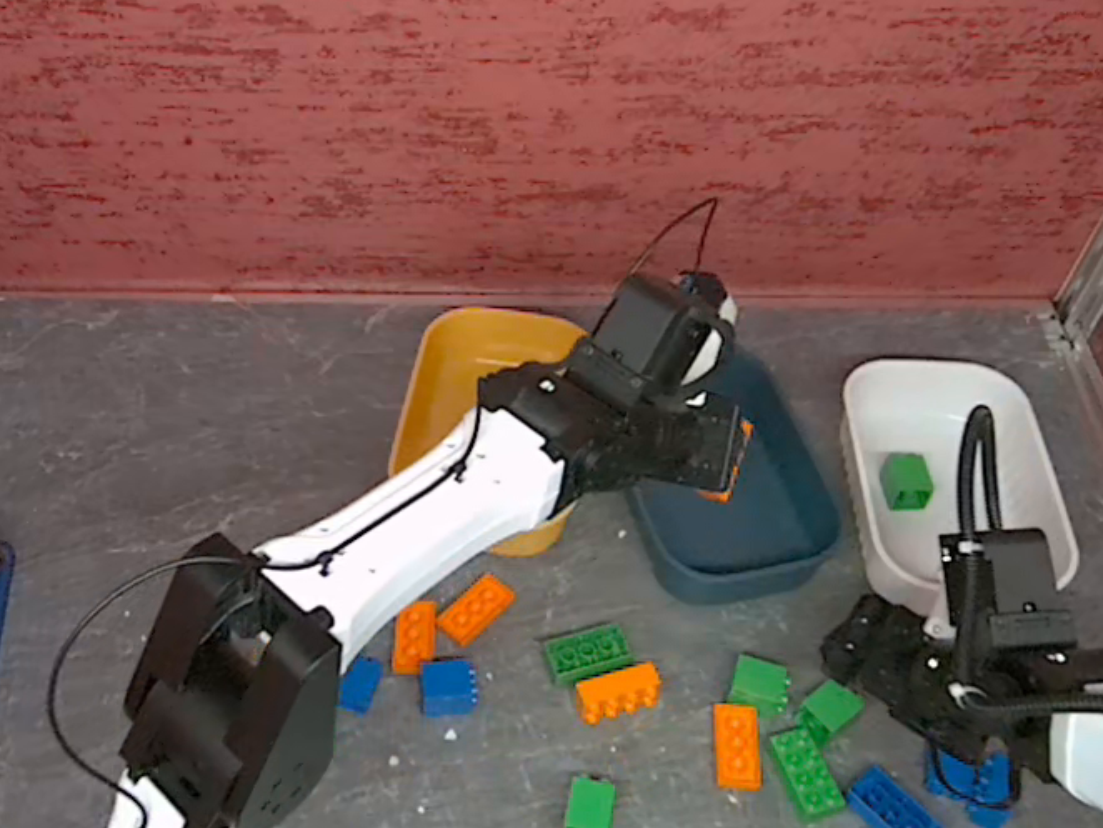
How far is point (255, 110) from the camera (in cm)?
109.0
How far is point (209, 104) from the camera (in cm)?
108.7
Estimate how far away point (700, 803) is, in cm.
91.0
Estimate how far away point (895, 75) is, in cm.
106.3
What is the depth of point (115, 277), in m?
1.254
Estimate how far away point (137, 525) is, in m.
1.067
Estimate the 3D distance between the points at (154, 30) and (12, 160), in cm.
21.7
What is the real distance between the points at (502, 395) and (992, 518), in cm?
38.3
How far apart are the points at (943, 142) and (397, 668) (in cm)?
69.4
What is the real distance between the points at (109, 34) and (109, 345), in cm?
31.3
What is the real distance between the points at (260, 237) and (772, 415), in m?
0.533
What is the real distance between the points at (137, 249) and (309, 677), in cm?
79.0
